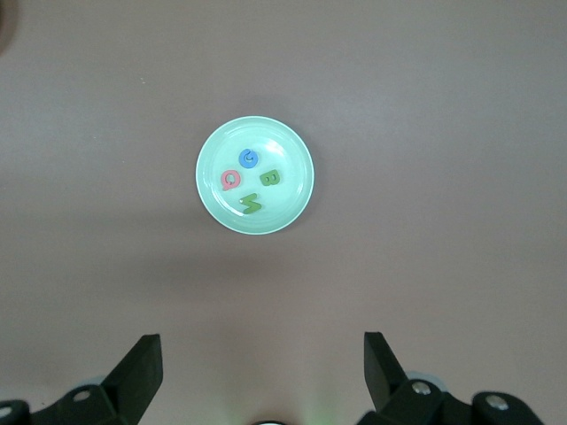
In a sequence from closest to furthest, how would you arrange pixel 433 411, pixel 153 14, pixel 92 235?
pixel 433 411 < pixel 153 14 < pixel 92 235

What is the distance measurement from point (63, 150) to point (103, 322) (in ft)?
1.071

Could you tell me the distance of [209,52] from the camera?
1.862ft

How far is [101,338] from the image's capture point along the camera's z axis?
656 millimetres

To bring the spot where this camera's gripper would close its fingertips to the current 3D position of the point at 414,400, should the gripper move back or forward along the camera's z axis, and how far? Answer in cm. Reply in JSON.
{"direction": "back", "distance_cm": 6.6}

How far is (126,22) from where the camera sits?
56.2cm

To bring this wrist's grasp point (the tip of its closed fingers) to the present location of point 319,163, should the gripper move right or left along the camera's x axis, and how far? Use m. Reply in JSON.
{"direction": "right", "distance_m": 0.069}

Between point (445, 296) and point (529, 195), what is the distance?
0.752 ft

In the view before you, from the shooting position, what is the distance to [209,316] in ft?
2.113

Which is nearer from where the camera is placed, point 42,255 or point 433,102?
point 433,102

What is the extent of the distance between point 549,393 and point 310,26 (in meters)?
0.808

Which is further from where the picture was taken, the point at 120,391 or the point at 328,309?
the point at 328,309

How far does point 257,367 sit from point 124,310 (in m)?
0.276

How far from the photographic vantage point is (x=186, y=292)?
25.09 inches

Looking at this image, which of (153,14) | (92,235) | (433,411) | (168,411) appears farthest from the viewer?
(168,411)

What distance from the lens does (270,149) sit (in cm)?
58.8

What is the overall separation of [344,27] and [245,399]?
0.702 m

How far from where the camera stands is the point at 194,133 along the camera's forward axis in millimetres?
590

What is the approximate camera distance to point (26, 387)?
677 millimetres

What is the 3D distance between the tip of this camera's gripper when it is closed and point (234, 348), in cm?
53.5

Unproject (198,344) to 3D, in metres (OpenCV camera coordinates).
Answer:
(-0.166, 0.251, 0.654)

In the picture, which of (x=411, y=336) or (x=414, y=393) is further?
(x=411, y=336)

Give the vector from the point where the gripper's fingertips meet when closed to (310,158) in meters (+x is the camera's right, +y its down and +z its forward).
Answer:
(0.052, -0.152, 0.402)

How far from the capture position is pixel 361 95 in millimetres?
573

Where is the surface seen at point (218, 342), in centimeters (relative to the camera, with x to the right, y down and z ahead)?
(-12.8, 24.5, 65.2)

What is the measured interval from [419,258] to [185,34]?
0.557 m

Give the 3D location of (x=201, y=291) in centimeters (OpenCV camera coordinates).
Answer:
(-15.6, 14.5, 63.6)
